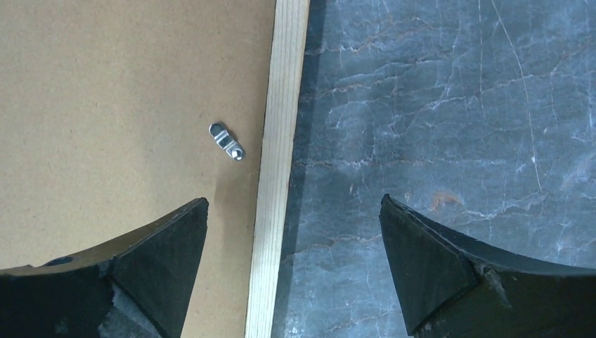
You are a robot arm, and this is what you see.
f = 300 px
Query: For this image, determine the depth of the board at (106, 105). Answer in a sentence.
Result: Measured from the camera, the board at (106, 105) is 0.155 meters away.
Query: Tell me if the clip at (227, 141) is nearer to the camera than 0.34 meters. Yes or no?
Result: yes
